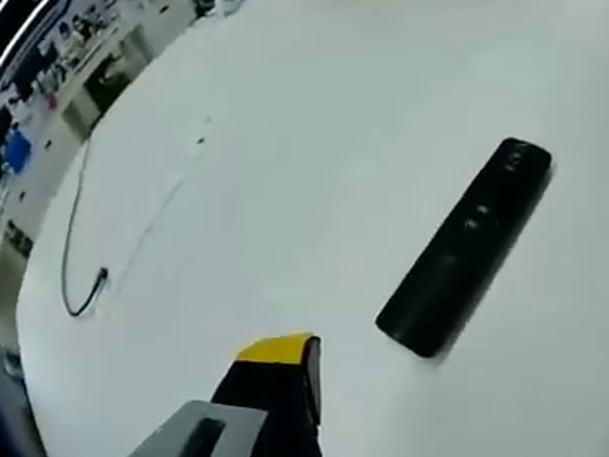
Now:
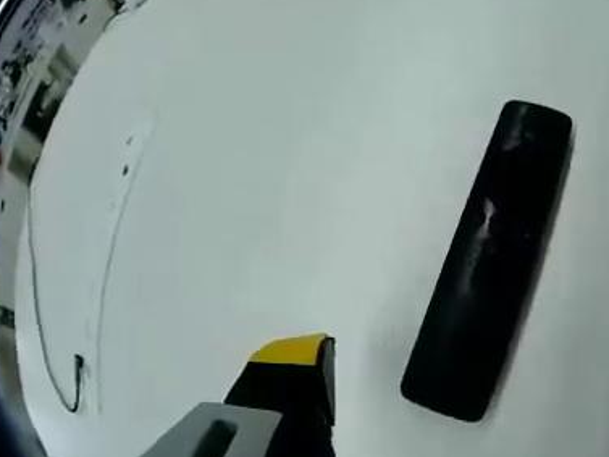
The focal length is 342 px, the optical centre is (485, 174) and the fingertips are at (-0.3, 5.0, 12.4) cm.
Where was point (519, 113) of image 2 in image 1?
[514, 147]
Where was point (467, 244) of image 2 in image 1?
[454, 231]
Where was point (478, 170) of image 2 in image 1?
[478, 183]
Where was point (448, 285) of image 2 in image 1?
[430, 256]
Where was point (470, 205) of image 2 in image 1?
[460, 207]
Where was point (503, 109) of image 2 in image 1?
[501, 143]
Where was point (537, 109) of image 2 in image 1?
[527, 145]
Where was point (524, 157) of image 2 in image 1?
[510, 177]
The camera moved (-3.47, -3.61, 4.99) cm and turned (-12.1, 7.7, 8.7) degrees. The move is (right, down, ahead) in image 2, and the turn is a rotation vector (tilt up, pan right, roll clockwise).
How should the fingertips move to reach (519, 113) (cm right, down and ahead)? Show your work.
In image 1: (514, 147)
Lens distortion: small
With the camera's turn undone = (514, 147) rotated by (12.1, -7.7, -8.7) degrees = (458, 71)
Disparity in x = 458 - 519 = -61 px
Pixels from centre = 458 - 485 = -27 px
Depth = (focal length · move right - pixels from centre · move ahead) / disparity = (342 · (-3.47) - (-27) · 4.99) / (-61) = (-1186.74 - (-134.73)) / (-61) = -1052.01 / (-61) = 17.2 cm
Right of the camera = (x - centre x) · depth / focal length = (519 - 485) · 17.2 / 342 = 1.7 cm
Down from the camera = (y - centre y) · depth / focal length = (113 - 174) · 17.2 / 342 = -3.1 cm
From the fingertips = (right, down, depth) - fingertips = (1.7, -3.1, 17.2) - (-0.3, 5.0, 12.4) = (2.0, -8.1, 4.8) cm
If I closed now, would that point be between the fingertips? no
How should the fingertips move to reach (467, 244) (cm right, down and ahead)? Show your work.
In image 1: (454, 231)
Lens distortion: small
With the camera's turn undone = (454, 231) rotated by (12.1, -7.7, -8.7) degrees = (411, 166)
Disparity in y = 166 - 244 = -78 px
Pixels from centre = 166 - 174 = -8 px
Depth = (focal length · move down - pixels from centre · move ahead) / disparity = (342 · (-3.61) - (-8) · 4.99) / (-78) = (-1234.62 - (-39.92)) / (-78) = -1194.7 / (-78) = 15.3 cm
Right of the camera = (x - centre x) · depth / focal length = (467 - 485) · 15.3 / 342 = -0.8 cm
Down from the camera = (y - centre y) · depth / focal length = (244 - 174) · 15.3 / 342 = 3.1 cm
From the fingertips = (right, down, depth) - fingertips = (-0.8, 3.1, 15.3) - (-0.3, 5.0, 12.4) = (-0.5, -1.9, 2.9) cm
If I closed now, would that point be between the fingertips? no
